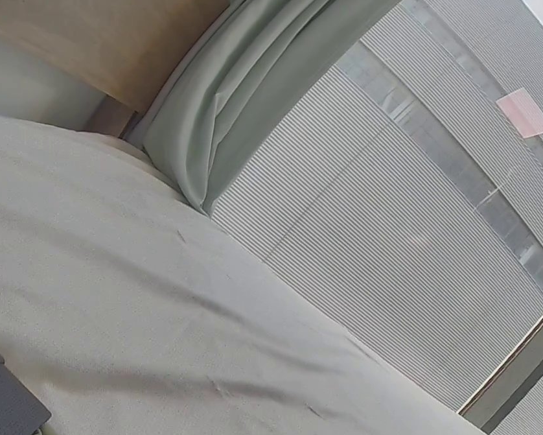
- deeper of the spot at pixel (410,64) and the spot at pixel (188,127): the spot at pixel (410,64)
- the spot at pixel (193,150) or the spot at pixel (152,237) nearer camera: the spot at pixel (152,237)
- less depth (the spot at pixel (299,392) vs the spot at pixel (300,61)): the spot at pixel (299,392)
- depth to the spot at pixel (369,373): 27.7 in
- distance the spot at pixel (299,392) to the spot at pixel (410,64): 44.3 in
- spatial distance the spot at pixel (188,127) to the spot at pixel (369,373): 29.9 in
